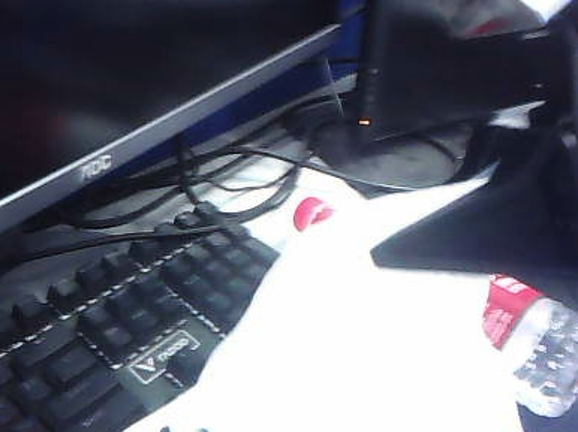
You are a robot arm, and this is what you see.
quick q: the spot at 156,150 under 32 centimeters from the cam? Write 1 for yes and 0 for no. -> 0
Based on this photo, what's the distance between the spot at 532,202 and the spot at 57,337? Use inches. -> 10.4 inches
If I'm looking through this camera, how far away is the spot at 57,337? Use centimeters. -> 38.4 centimeters
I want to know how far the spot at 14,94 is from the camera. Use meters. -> 0.305 meters
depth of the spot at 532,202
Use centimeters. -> 26.7 centimeters
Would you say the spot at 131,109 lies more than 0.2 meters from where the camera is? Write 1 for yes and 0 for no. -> 1
